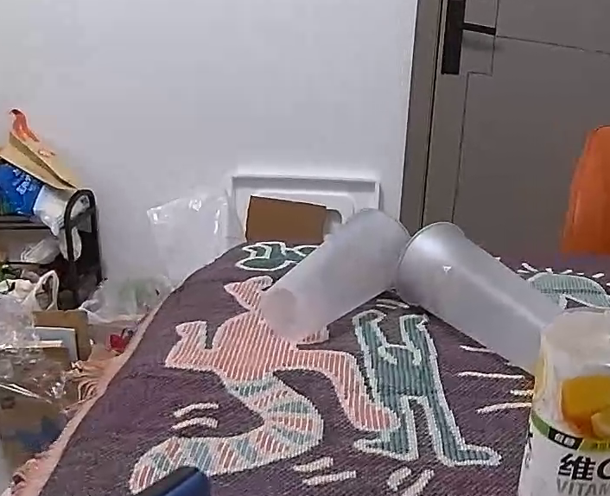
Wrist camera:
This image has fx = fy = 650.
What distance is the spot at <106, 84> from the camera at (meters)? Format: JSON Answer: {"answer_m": 1.881}
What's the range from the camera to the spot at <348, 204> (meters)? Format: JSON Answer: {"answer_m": 1.909}
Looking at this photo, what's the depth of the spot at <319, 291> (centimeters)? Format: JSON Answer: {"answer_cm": 54.0}
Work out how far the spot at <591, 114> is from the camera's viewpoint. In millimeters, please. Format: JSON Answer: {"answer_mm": 1780}
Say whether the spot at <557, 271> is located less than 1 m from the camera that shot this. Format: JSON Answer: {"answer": true}
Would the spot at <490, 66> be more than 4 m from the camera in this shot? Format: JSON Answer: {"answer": false}
